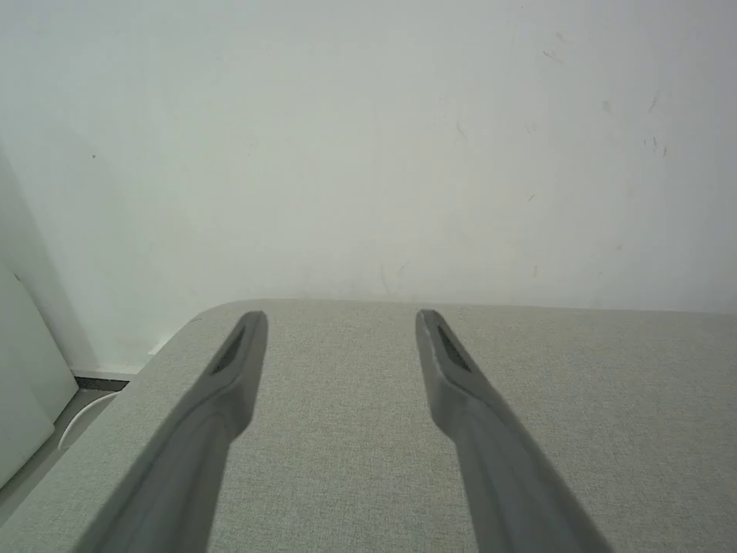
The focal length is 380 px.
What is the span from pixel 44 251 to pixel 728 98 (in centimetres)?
122.7

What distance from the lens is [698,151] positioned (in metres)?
0.54

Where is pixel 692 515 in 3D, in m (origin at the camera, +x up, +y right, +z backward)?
(-0.163, 0.220, -0.254)

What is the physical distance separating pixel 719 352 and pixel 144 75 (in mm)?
838

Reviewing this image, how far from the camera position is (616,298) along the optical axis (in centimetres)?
66.0

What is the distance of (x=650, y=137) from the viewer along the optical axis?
538mm

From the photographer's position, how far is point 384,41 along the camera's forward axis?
0.52m

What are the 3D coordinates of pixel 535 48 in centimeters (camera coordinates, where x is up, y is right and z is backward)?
(30.8, 22.5, -50.1)

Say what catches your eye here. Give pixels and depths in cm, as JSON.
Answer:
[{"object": "wall", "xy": [358, 137], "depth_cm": 58.2}]

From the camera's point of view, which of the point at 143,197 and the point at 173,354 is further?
the point at 143,197

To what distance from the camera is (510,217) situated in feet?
2.02

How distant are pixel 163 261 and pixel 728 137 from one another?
3.158ft

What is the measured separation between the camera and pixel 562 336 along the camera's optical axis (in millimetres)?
429

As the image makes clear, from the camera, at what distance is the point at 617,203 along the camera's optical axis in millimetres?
585

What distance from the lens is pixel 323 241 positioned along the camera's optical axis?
2.207 feet

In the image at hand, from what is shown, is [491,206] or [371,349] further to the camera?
[491,206]

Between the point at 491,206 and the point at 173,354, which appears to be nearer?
the point at 173,354

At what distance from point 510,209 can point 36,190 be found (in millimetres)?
880
